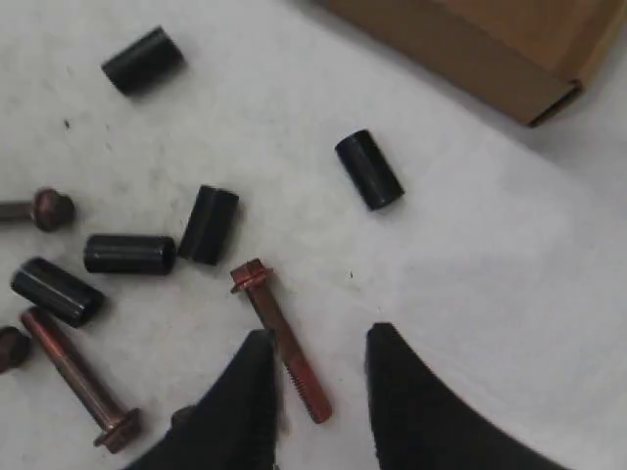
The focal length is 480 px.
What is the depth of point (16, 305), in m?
0.212
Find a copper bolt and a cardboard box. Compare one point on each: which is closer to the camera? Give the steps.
Copper bolt: pixel (51, 210), depth ≈ 20.3 cm
Cardboard box: pixel (527, 56), depth ≈ 17.1 cm
Compare the depths: 17.1 < 20.3
Closer: cardboard box
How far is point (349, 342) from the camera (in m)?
0.208
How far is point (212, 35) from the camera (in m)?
0.222
